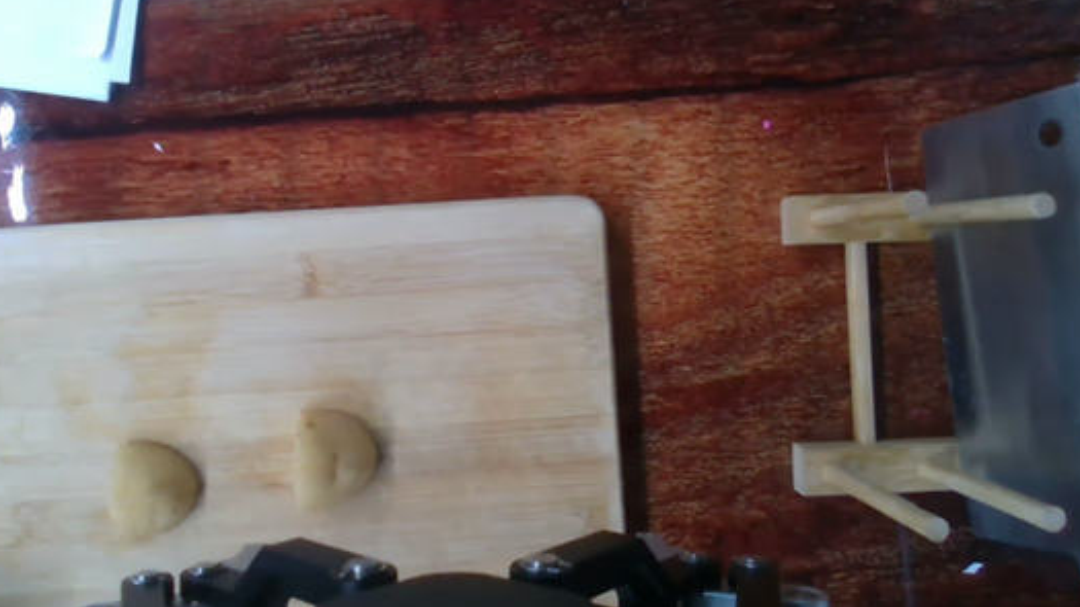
Measure the width of the small potato at (334, 439) from the image.
A) 0.035 m
B) 0.053 m
C) 0.023 m
Answer: A
Can you tell how far the cutting board is from the camera?
A) 0.404 m
B) 0.772 m
C) 1.475 m
Answer: A
How distant is the small potato at (334, 439) from the cutting board at (50, 340)?
A) 0.078 m
B) 0.227 m
C) 0.133 m
D) 0.045 m
Answer: C
I'd like the distance from the camera to the small potato at (334, 439).
A) 0.818 m
B) 0.387 m
C) 1.730 m
D) 3.657 m
Answer: B
